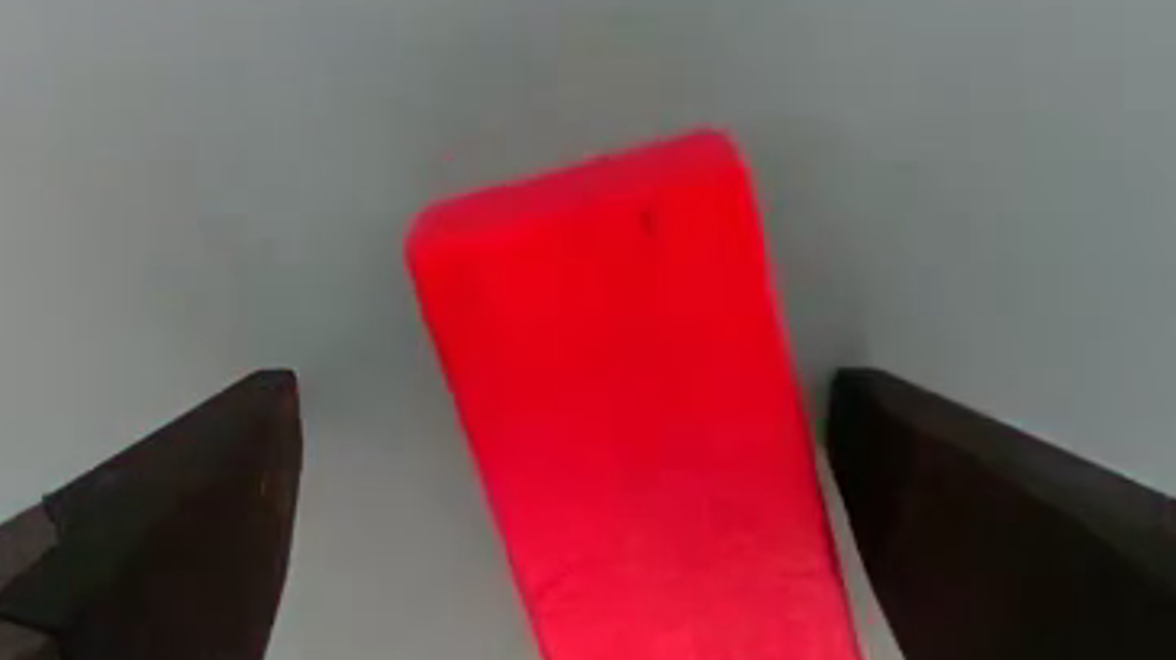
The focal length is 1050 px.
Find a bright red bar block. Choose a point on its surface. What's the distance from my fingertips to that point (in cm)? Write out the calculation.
Where the fingertips would meet: pixel (559, 417), depth ≈ 11.0 cm
Bright red bar block: pixel (588, 268), depth ≈ 9.2 cm
Forward = object depth - fingertip depth = 9.2 - 11.0 = -1.8 cm
Right of the fingertips ≈ 0.1 cm
Down from the fingertips ≈ -1.6 cm
Straight-line distance = √(forward² + right² + down²) = √((-1.8)² + 0.1² + (-1.6)²) = 2.4 cm
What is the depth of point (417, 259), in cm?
9.5
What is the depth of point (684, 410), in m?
0.095
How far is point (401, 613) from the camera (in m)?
0.127
